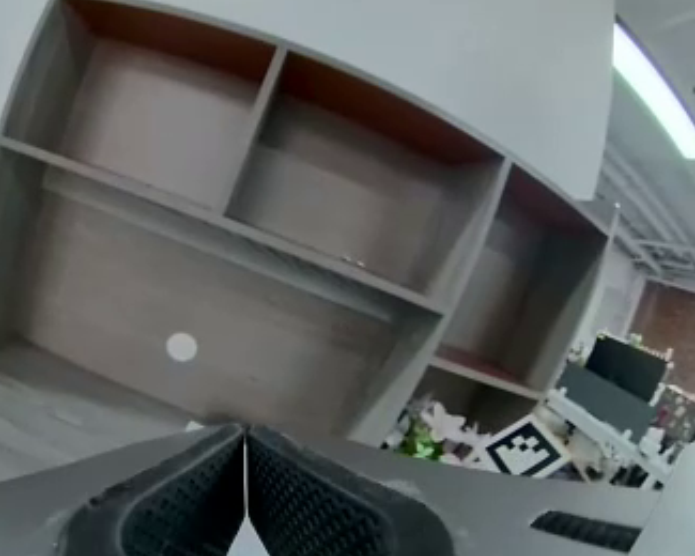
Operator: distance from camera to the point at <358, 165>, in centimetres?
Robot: 46.2
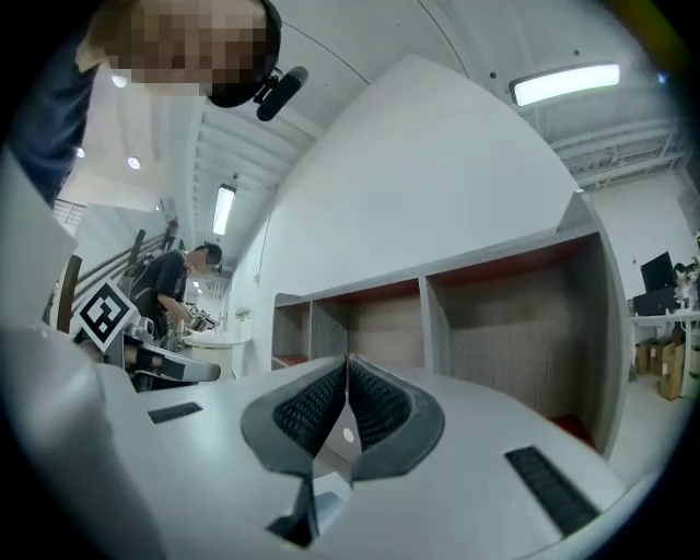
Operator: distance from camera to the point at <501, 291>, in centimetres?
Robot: 22.4
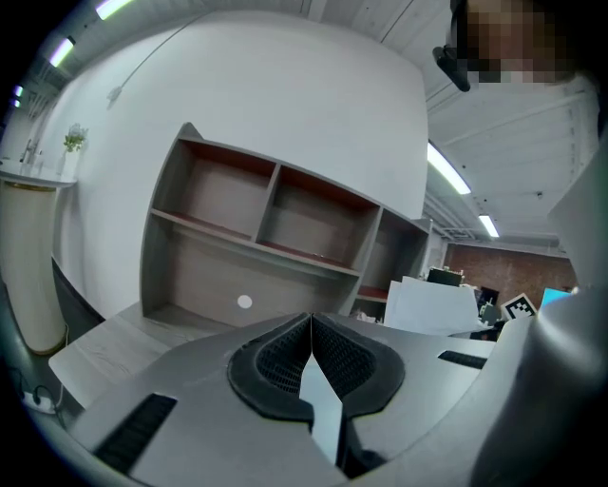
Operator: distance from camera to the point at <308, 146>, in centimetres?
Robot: 41.2
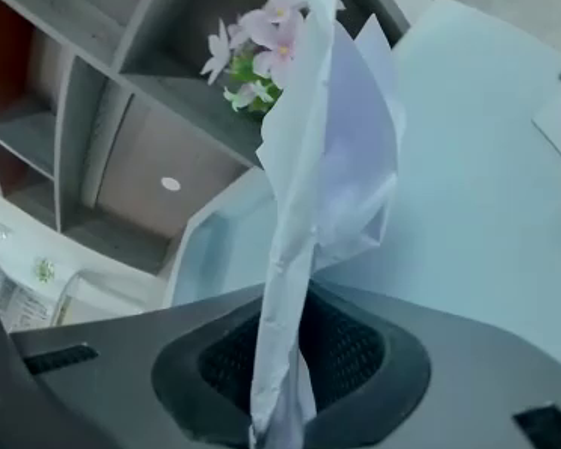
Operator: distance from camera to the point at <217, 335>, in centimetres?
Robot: 7.1
